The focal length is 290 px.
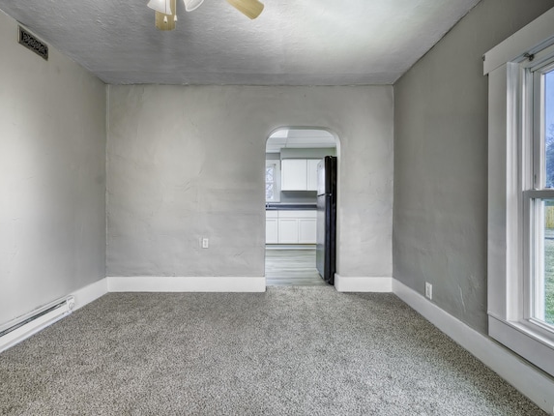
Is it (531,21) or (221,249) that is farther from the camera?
(221,249)

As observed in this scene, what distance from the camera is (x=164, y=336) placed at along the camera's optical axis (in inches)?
79.9

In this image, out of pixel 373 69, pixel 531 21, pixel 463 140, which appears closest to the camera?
pixel 531 21

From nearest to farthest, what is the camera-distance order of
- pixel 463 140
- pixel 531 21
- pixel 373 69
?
pixel 531 21, pixel 463 140, pixel 373 69

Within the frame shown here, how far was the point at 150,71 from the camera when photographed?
9.01 feet

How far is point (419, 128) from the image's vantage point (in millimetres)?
2588

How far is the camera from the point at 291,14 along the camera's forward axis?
1909 mm

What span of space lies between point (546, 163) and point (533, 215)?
10.4 inches

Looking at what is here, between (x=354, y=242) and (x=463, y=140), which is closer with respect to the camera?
(x=463, y=140)

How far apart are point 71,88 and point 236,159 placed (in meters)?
1.61

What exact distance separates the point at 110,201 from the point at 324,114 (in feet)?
8.24

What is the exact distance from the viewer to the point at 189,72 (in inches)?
110

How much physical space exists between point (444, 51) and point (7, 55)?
3.07m

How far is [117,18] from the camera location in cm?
194

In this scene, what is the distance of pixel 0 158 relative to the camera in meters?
1.83

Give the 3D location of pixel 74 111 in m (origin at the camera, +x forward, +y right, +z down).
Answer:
(2.56, -1.83, -0.87)

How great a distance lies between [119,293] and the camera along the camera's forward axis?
3.02m

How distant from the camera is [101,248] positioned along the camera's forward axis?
2992mm

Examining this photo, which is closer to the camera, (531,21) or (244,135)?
(531,21)

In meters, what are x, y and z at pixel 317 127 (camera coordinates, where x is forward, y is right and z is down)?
(3.19, 0.44, -0.89)

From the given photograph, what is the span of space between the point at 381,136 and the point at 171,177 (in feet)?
7.62

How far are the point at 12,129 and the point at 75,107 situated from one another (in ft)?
2.48

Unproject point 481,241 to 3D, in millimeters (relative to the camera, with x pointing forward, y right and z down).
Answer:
(1816, 1253, 205)
